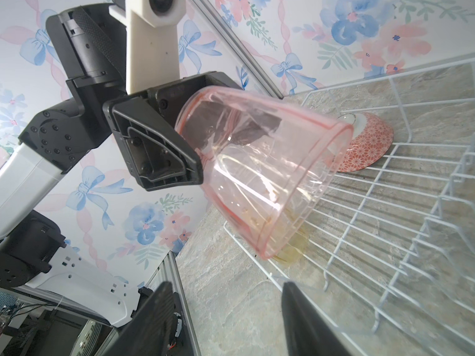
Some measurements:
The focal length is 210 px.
Measured only along the gripper's pointing direction, how far away from the fingertips is the bowl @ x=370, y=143? Round it. Answer: 26 centimetres.
left or right to line up w/ the bowl? Answer: Right.
